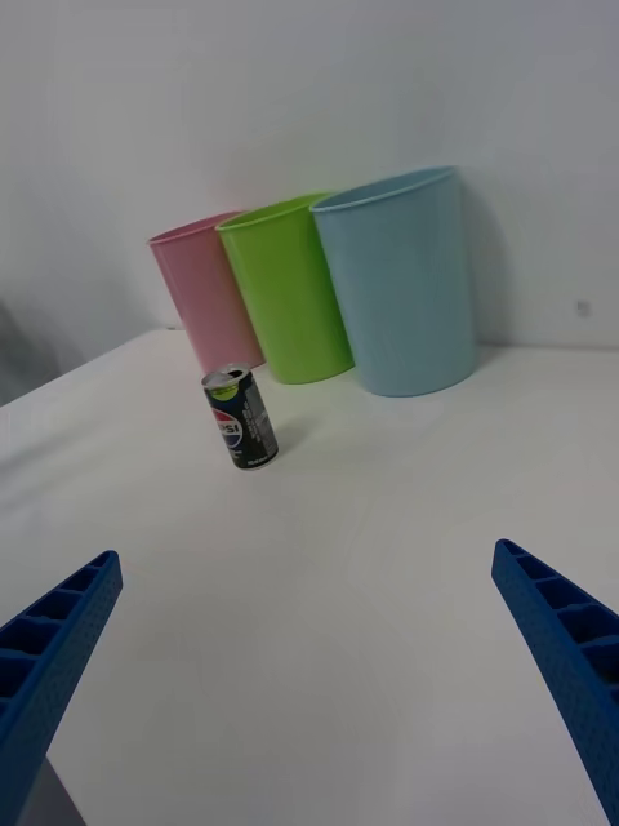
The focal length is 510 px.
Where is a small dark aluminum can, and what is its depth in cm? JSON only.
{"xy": [240, 420], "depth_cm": 51.2}
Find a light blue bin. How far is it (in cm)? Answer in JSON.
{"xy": [399, 280], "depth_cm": 52.3}
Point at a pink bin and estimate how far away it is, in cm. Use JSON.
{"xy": [208, 294], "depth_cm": 74.4}
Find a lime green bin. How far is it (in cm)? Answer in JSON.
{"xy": [288, 287], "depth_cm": 63.1}
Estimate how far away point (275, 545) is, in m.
0.428
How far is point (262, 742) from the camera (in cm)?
28.3
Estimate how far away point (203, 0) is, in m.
0.659
